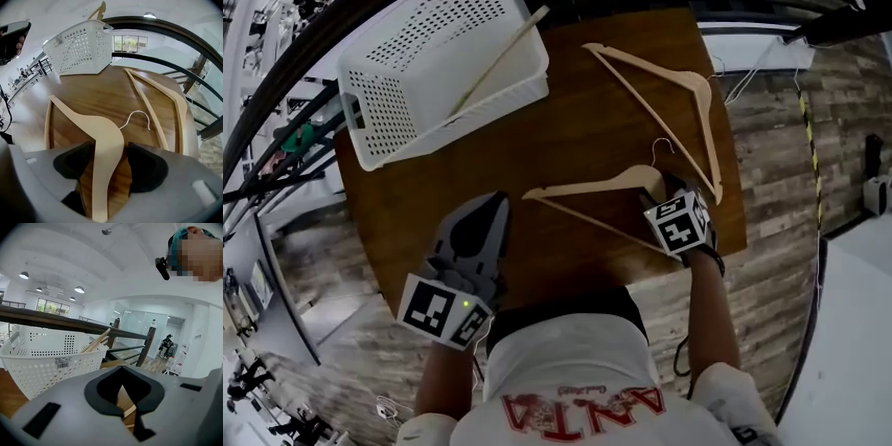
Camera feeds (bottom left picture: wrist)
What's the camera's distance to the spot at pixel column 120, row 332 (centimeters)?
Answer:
64 cm
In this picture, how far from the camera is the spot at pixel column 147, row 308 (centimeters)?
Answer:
327 cm
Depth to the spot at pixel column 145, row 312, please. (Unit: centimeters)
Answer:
343 cm
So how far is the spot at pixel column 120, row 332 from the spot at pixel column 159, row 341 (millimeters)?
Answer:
3156 mm
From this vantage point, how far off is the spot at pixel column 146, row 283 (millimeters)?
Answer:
1560 mm
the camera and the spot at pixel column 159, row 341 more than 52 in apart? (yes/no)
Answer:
yes
